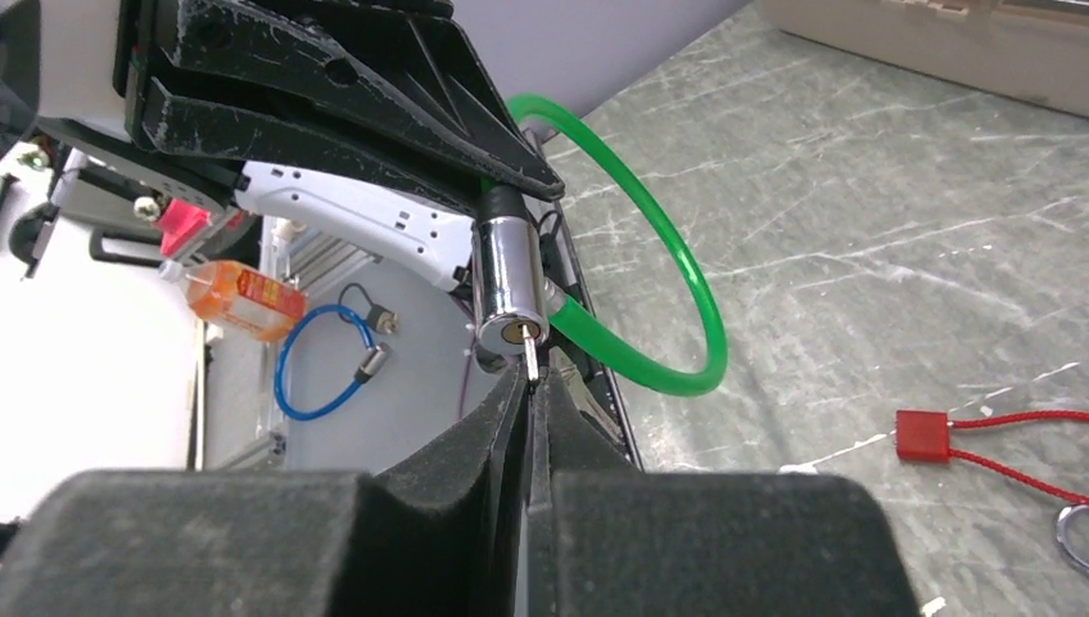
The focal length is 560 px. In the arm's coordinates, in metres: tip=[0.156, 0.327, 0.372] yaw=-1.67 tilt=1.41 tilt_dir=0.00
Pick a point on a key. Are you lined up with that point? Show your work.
Key: at (531, 361)
Going straight down, the gripper lands at: (809, 529)
Gap right in the image: about 0.003 m
Gap up in the image: about 0.001 m
Image right, in the arm's axes = (cos(yaw), sin(yaw)) = (cos(-1.67), sin(-1.67)) = (-0.099, -0.995)
Image up, in the arm's axes = (-sin(yaw), cos(yaw)) = (0.995, -0.099)
Move = gap right * image right + gap up * image up = 0.003 * (-0.099, -0.995) + 0.001 * (0.995, -0.099) = (0.001, -0.003) m
New position = tip + move = (0.156, 0.327) + (0.001, -0.003) = (0.157, 0.324) m
Distance to move = sqrt(0.001^2 + (-0.003)^2) = 0.003 m
Lined up (within 0.02 m)? 0.003 < 0.02, so yes
